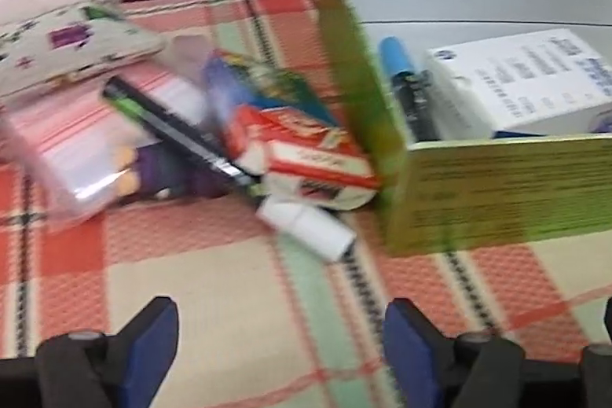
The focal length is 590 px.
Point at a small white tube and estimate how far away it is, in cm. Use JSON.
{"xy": [314, 229], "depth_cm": 25.2}
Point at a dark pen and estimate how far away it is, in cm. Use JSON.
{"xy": [177, 135], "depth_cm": 26.3}
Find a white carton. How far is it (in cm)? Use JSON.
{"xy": [530, 84], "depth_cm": 30.2}
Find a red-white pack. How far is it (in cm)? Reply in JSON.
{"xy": [310, 155], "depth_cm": 25.4}
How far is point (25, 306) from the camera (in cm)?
24.2
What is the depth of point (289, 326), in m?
0.23
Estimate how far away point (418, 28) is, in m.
0.41
